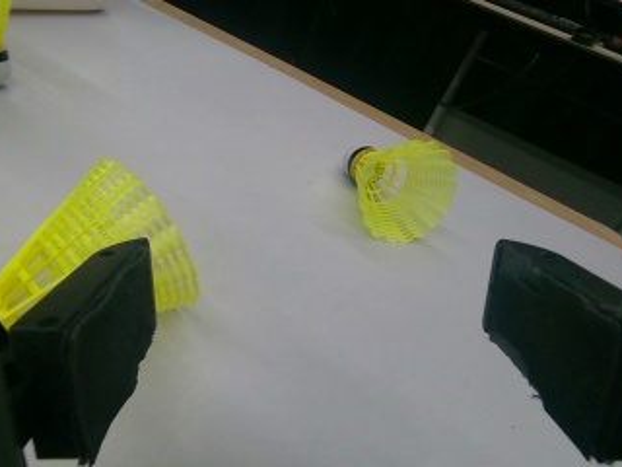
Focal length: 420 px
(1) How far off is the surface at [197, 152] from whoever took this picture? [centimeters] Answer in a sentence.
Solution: The surface at [197, 152] sits 27 centimeters from the camera.
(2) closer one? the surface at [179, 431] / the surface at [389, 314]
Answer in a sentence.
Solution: In this photo, of the surface at [179, 431] and the surface at [389, 314], the one closer to the camera is the surface at [179, 431].
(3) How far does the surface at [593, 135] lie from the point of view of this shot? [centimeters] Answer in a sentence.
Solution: The depth of the surface at [593, 135] is 147 centimeters.
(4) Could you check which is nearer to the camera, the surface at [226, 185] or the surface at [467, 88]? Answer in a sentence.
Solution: Between the surface at [226, 185] and the surface at [467, 88], the one closer to the camera is the surface at [226, 185].
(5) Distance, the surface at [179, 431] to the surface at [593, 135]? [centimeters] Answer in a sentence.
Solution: The actual distance between the surface at [179, 431] and the surface at [593, 135] is close to 171 centimeters.
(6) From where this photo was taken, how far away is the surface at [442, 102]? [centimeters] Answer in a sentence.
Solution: The z-distance from the camera to the surface at [442, 102] is 159 centimeters.
